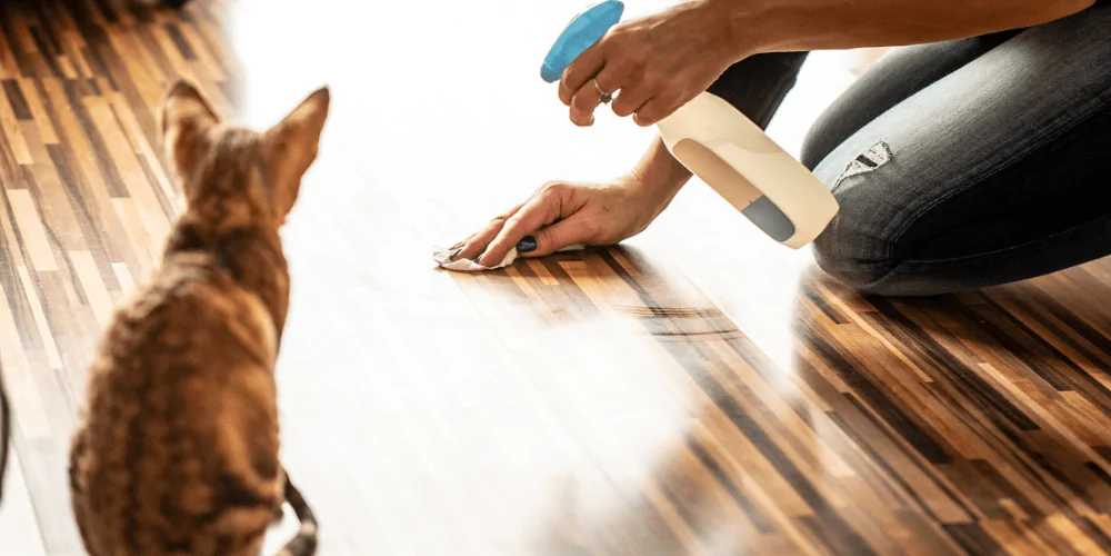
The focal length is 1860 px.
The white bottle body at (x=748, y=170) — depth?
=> Roughly 1.57 metres.
